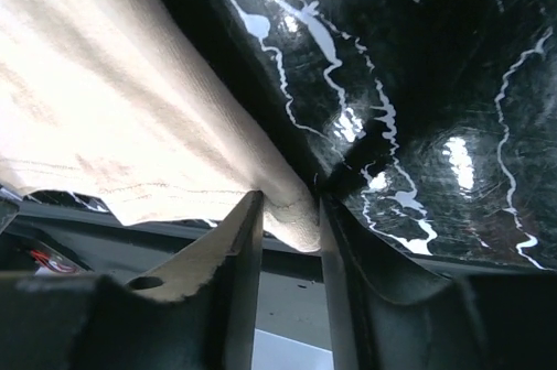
Measured along the approach axis, the fingertips are short of the tan fabric located at x=74, y=89 by three centimetres.
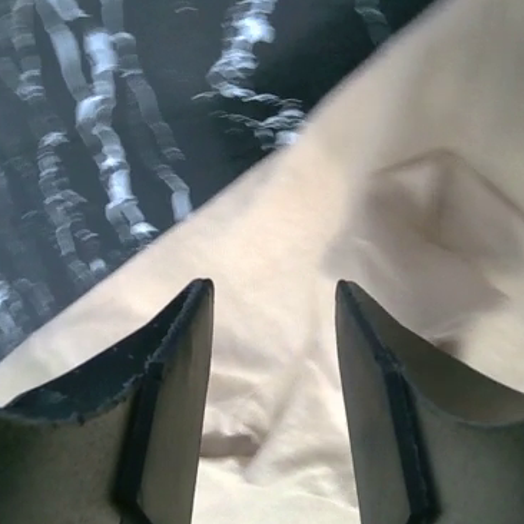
Measured along the approach axis, the fingertips are short of the tan cloth located at x=468, y=179 by four centimetres.
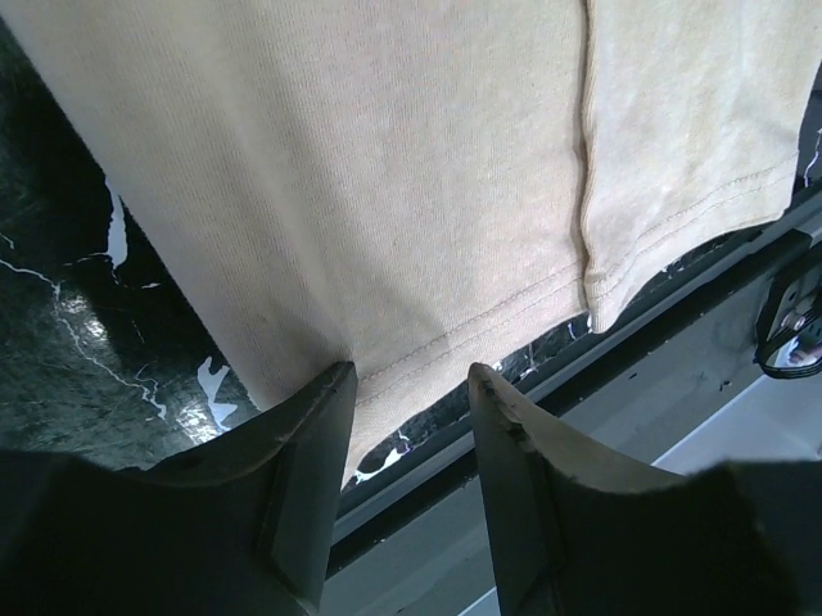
Measured along the approach axis, the fingertips are short of the tan cloth located at x=352, y=176 by two centimetres.
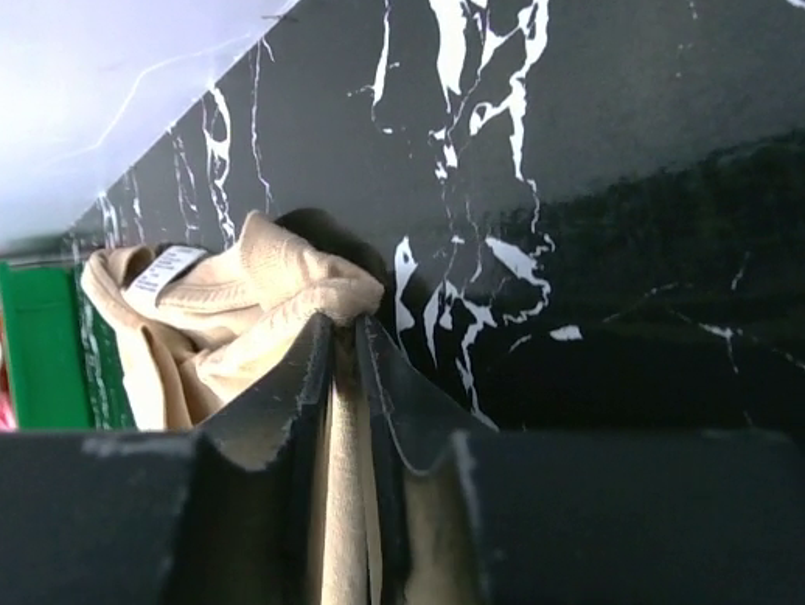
Measured along the approach axis, the fingertips are short of the tan cloth located at x=223, y=324 by three centimetres.
